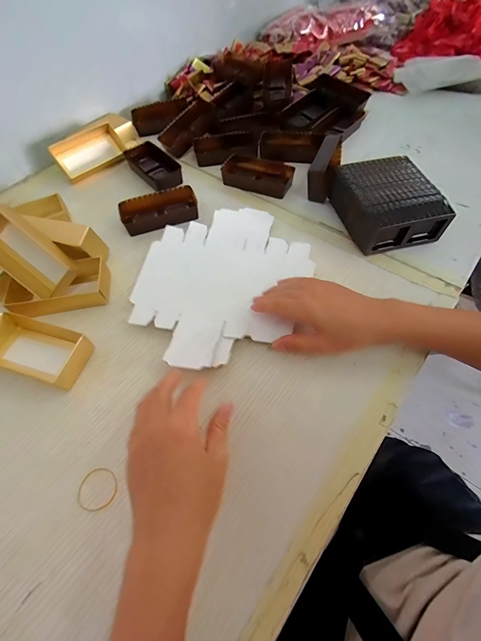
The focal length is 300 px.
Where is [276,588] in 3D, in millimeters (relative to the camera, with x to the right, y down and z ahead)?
(28, 209, 237)

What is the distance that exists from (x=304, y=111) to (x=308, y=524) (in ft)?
2.206

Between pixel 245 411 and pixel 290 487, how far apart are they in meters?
0.078

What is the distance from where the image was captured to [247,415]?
0.998 feet

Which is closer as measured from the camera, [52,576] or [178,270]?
[52,576]

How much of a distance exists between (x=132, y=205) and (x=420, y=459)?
1.949 ft

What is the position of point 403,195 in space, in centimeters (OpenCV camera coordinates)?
(21.0, -16.1, 39.2)

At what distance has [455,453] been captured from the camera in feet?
3.049

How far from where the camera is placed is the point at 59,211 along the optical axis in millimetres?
449

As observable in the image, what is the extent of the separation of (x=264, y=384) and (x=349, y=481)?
11.6 centimetres

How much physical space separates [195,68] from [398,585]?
3.105 ft

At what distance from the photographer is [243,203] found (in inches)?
19.38

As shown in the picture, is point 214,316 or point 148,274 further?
point 148,274

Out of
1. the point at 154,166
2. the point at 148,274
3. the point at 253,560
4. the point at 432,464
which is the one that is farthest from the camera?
the point at 154,166

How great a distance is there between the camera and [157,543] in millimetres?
189

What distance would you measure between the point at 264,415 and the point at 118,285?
0.832 feet

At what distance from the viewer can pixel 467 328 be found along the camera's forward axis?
294 mm

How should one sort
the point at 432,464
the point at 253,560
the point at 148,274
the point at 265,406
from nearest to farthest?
1. the point at 253,560
2. the point at 265,406
3. the point at 148,274
4. the point at 432,464

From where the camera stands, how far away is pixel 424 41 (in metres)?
0.765

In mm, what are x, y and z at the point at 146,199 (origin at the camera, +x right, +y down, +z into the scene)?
(-146, -189, 472)

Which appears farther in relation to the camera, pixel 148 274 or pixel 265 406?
pixel 148 274

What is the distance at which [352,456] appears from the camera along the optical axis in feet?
0.929

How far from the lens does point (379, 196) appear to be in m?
0.393
